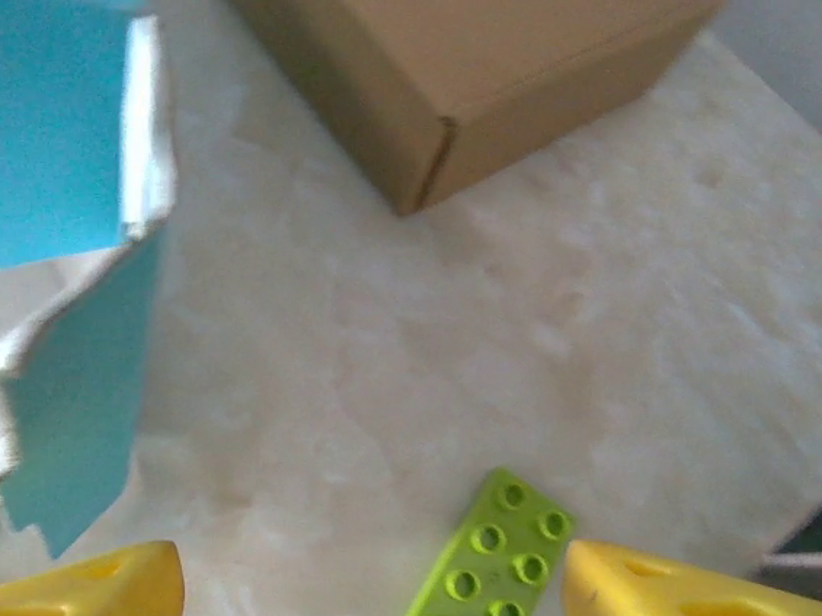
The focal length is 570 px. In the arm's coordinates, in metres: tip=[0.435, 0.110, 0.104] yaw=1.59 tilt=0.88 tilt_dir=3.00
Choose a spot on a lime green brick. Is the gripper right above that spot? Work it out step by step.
Lime green brick: at (488, 597)
Going straight down, the gripper lands at: (315, 588)
Gap right in the image: about 0.051 m
Gap up in the image: about -0.003 m
Image right, in the arm's axes = (cos(yaw), sin(yaw)) = (cos(1.59), sin(1.59)) = (-0.019, 1.000)
Image up, in the arm's axes = (-sin(yaw), cos(yaw)) = (-1.000, -0.019)
Move = gap right * image right + gap up * image up = 0.051 * (-0.019, 1.000) + (-0.003) * (-1.000, -0.019) = (0.002, 0.051) m
Target = tip + move = (0.435, 0.110) + (0.002, 0.051) = (0.437, 0.161) m
Distance to move = sqrt(0.002^2 + 0.051^2) = 0.051 m
Lined up (within 0.02 m)? 0.051 >= 0.02, so no
